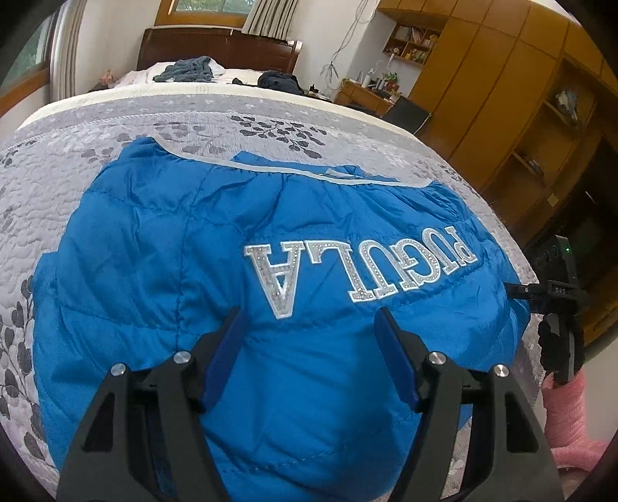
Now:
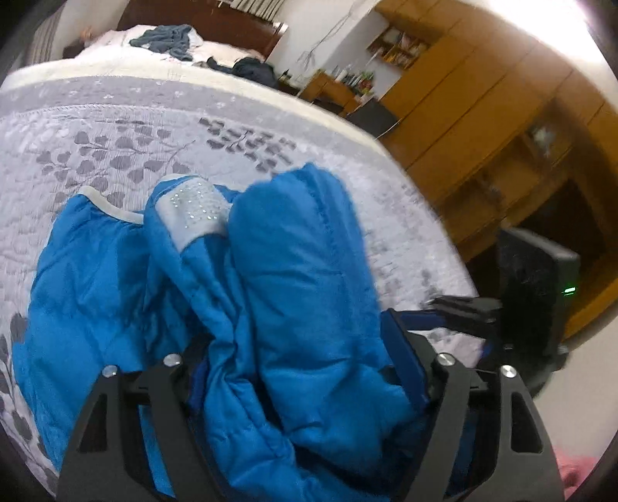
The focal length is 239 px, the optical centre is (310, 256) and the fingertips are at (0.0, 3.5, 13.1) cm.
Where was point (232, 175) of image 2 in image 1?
[267, 152]
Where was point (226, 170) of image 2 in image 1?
[260, 149]
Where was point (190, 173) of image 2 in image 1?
[226, 152]
